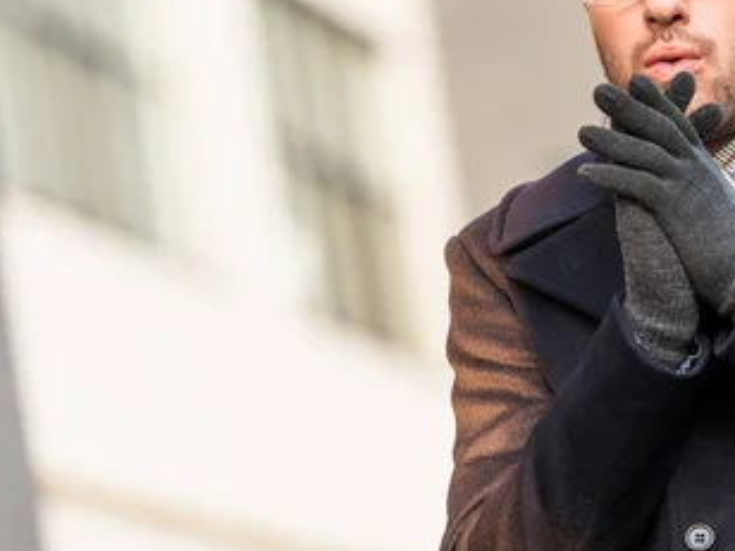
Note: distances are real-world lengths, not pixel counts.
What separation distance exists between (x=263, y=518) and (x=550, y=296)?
13042 mm

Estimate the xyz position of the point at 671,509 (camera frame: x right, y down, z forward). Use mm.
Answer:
(310, 239, 3326)

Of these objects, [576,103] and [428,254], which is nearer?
[428,254]

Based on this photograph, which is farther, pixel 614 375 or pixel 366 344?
pixel 366 344

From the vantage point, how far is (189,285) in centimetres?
1650

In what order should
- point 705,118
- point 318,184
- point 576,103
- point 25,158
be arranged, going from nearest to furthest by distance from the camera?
point 705,118, point 25,158, point 318,184, point 576,103

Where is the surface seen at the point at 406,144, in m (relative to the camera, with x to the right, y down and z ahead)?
(0.24, -0.82, 20.30)

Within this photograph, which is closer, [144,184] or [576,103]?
[144,184]

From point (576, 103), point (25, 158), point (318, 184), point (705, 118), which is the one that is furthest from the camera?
point (576, 103)

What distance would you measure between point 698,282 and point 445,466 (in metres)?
16.2

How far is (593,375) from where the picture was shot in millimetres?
3216

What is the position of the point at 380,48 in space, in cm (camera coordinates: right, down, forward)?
(8, -141, 2031)

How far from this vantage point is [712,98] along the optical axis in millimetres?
3370

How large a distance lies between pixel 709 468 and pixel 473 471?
29cm

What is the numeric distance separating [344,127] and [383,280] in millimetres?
945

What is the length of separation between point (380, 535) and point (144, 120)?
9.49 feet

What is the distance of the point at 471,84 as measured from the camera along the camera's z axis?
79.1 ft

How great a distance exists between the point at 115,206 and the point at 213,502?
1.54 m

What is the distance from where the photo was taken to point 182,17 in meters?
17.2

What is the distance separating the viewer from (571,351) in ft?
11.4

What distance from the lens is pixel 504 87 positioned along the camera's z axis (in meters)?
24.0

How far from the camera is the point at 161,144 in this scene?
16.7m

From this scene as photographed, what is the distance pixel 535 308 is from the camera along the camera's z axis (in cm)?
354
